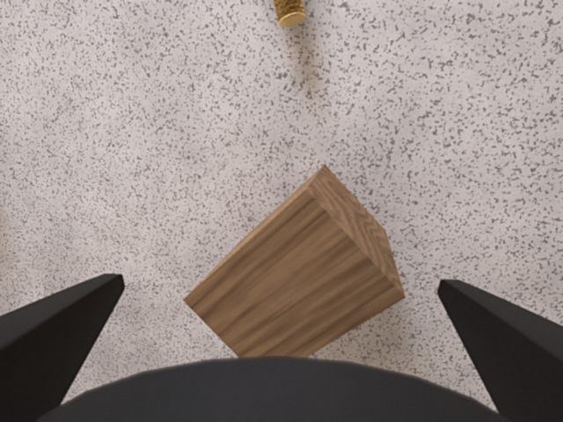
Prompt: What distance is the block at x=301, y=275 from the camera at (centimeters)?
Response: ~9.5 centimetres

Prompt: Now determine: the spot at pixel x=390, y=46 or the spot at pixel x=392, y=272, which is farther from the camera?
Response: the spot at pixel x=390, y=46

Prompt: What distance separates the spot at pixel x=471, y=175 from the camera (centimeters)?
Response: ~12.9 centimetres

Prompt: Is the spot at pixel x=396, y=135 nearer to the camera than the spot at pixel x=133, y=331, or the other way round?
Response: the spot at pixel x=396, y=135

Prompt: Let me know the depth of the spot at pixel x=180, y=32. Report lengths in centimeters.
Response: ~14.1 centimetres

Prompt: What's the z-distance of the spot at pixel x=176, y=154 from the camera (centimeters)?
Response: ~16.0 centimetres

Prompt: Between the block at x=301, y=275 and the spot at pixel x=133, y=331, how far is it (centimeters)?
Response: ~17.5 centimetres

